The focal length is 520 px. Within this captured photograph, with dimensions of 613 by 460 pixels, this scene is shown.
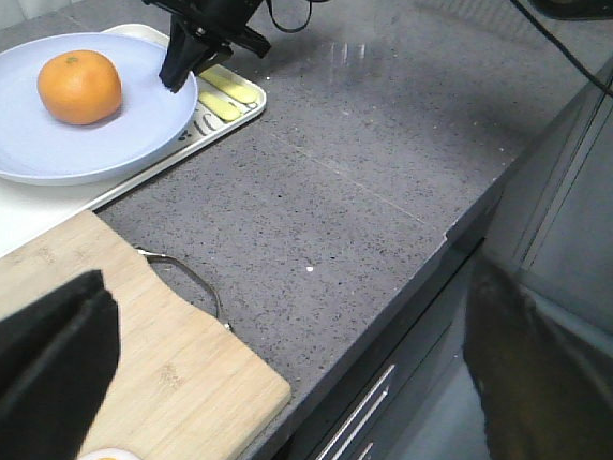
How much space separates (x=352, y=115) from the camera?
1.884 ft

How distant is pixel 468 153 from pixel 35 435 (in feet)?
1.667

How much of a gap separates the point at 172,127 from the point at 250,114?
8.3 cm

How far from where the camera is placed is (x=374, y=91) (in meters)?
0.606

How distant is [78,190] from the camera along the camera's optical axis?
0.479m

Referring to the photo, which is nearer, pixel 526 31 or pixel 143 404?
pixel 143 404

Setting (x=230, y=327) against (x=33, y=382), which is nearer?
(x=33, y=382)

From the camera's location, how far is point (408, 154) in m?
0.529

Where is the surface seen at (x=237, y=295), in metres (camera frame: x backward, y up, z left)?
(-0.411, -0.050, 0.054)

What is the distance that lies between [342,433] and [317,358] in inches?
10.25

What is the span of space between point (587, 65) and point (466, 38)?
152 millimetres

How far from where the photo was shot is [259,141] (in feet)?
1.773

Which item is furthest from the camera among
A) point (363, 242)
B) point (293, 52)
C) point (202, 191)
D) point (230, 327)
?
point (293, 52)

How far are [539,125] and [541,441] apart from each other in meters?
0.545

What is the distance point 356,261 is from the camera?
436 mm

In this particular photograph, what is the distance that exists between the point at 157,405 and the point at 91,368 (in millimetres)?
263

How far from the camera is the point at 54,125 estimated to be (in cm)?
53.1

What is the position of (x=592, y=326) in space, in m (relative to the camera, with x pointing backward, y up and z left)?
(-1.402, -0.250, -0.745)

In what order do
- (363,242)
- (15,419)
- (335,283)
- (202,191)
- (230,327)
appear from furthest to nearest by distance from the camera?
1. (202,191)
2. (363,242)
3. (335,283)
4. (230,327)
5. (15,419)

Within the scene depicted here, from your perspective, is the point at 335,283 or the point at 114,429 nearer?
the point at 114,429

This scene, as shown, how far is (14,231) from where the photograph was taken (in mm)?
446

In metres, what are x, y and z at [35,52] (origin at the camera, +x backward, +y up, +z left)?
(-0.564, 0.193, 0.294)

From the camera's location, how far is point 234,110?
1.838 ft
